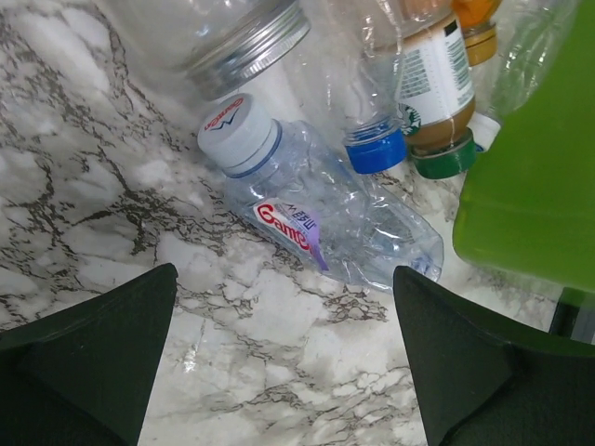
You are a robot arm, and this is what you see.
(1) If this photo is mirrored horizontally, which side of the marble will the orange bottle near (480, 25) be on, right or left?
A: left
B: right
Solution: A: left
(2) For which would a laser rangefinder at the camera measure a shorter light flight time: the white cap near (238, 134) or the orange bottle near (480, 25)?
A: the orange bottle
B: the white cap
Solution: B: the white cap
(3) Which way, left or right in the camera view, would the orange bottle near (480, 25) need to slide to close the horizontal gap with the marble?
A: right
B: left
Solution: B: left
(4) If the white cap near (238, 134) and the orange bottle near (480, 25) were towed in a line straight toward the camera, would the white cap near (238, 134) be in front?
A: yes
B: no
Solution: A: yes
